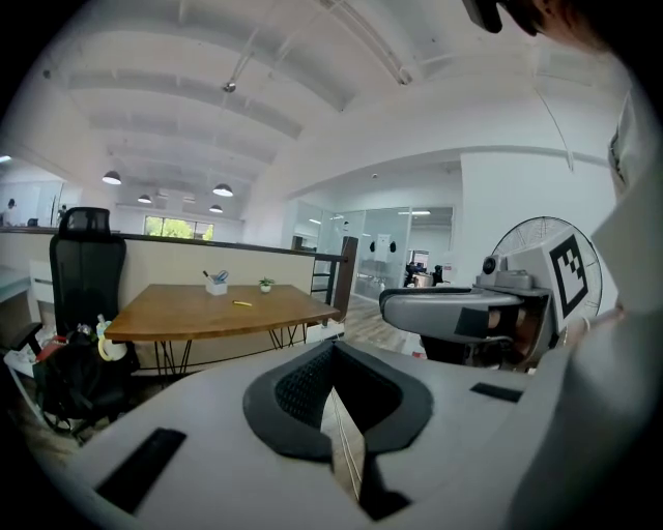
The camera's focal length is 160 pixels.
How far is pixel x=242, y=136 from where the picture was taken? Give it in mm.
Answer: 2869 millimetres
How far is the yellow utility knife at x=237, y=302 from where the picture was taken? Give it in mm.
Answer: 702 millimetres
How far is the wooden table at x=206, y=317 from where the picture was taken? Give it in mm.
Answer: 503 millimetres
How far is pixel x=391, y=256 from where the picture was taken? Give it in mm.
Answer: 3533 millimetres
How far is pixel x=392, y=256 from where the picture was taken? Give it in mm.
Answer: 3512 millimetres
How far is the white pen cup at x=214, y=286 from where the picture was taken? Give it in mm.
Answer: 733 millimetres
